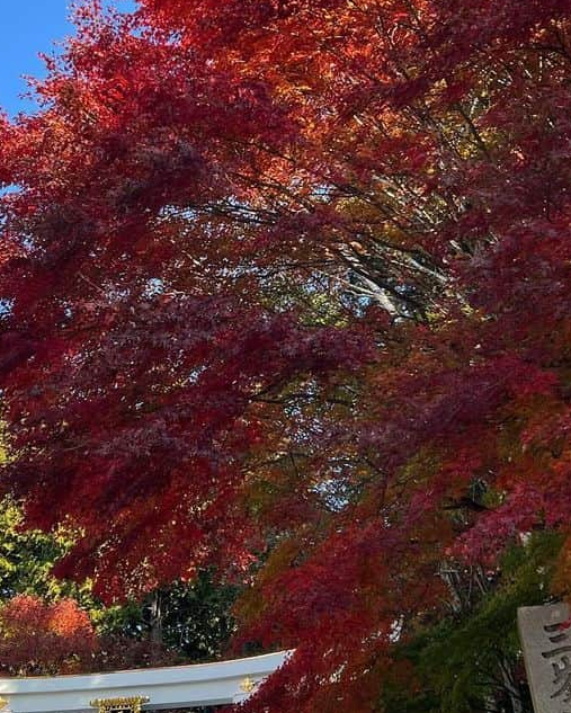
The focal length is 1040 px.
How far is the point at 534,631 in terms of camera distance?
8133 mm

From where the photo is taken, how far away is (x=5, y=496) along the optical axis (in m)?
8.01

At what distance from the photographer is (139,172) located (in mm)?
7603

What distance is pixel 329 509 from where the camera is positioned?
979cm

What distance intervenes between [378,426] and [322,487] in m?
3.10

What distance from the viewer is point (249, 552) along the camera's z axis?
11.5 m

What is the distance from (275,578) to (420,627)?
3.34m

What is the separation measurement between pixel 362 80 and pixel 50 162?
286 cm

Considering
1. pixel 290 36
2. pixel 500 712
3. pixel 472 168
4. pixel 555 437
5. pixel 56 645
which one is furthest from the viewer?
pixel 56 645

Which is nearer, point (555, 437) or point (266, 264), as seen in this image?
point (555, 437)

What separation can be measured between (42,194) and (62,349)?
53.9 inches

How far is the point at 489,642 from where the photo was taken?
926 centimetres

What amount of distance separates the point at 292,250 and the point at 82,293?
1.80 m

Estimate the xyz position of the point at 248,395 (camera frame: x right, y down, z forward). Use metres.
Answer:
(-0.27, 0.28, 7.45)

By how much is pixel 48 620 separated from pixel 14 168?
1853 centimetres

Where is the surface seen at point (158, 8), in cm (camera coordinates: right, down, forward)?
(-120, -328, 955)

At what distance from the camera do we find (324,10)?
8383 mm

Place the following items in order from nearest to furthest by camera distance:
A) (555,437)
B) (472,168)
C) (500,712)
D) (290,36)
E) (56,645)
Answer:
(555,437) < (472,168) < (290,36) < (500,712) < (56,645)

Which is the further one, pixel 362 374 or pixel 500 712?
pixel 500 712

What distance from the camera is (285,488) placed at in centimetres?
907

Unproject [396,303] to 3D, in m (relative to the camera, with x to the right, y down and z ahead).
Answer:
(0.95, -0.47, 9.08)

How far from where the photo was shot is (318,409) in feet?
29.0

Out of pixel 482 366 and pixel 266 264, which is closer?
pixel 482 366
